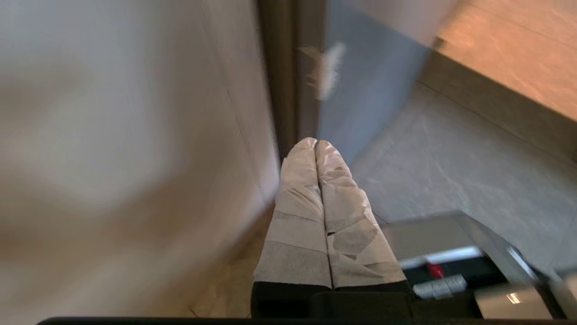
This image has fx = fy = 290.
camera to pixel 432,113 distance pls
115.7 cm
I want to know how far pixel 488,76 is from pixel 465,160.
43.1 cm
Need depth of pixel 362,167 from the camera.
106.9 cm
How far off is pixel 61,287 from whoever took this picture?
37.5 cm
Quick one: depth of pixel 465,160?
106.8 cm
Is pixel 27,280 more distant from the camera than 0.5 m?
No
